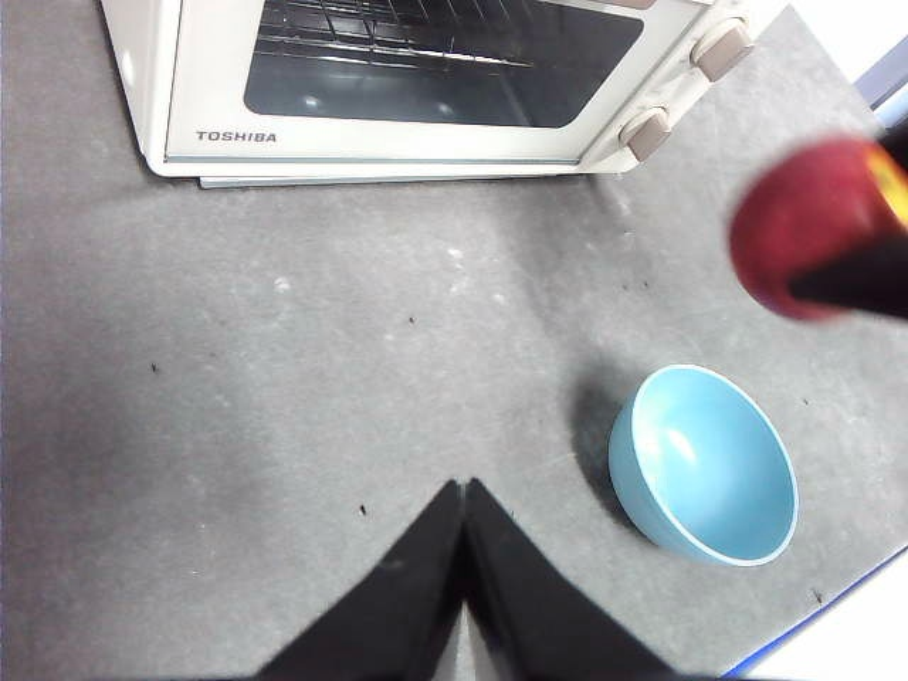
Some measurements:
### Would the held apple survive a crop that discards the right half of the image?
No.

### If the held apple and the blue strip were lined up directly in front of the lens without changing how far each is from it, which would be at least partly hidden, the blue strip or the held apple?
The blue strip.

